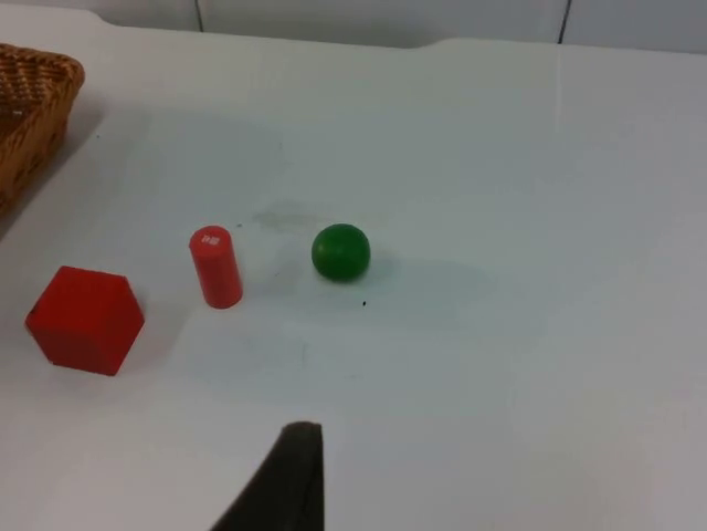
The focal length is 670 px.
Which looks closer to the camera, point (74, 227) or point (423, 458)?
point (423, 458)

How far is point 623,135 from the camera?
0.616 metres

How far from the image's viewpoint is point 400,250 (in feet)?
1.726

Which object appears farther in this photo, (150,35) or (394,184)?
(150,35)

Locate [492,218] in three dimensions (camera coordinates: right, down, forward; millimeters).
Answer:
(113, -55, 548)

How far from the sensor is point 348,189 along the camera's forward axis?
1.876 feet

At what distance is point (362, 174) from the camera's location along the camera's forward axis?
1.921ft

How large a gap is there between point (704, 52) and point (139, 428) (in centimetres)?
65.9

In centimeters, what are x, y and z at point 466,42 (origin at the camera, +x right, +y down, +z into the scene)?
(12.0, -25.8, 72.1)

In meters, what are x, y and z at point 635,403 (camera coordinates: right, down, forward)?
(0.181, 0.076, 0.436)

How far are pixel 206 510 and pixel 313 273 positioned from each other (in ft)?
0.625

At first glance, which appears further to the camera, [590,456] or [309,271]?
[309,271]

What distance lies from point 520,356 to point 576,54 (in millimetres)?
394

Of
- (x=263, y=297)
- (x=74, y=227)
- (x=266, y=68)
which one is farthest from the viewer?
(x=266, y=68)

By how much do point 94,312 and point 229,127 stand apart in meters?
0.265

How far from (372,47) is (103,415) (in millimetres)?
475

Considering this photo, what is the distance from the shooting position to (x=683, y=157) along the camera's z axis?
596 millimetres

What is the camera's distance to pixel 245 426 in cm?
42.7

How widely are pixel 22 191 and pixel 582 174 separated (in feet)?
1.538

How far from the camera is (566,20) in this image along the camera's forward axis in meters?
0.698

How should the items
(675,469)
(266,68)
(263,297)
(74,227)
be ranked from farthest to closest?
(266,68) → (74,227) → (263,297) → (675,469)

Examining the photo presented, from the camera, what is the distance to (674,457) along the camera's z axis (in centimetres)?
41.1

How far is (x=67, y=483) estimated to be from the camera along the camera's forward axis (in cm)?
40.4
